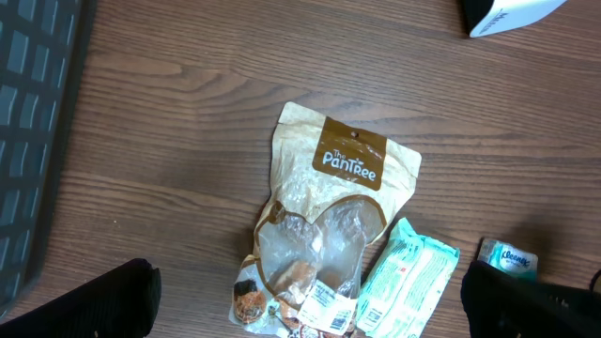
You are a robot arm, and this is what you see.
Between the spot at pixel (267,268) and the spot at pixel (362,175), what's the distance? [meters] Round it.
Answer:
0.13 m.
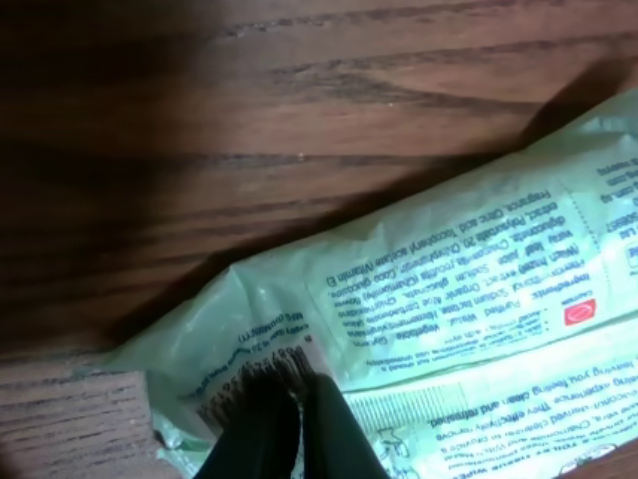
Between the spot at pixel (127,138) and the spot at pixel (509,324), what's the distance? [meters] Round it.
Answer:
0.07 m.
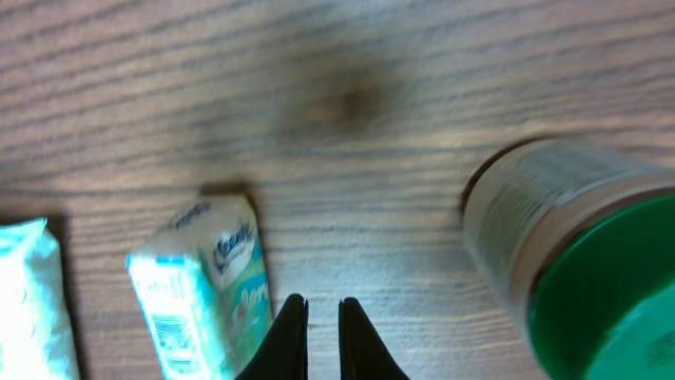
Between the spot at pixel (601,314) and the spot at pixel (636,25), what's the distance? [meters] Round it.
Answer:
0.11 m.
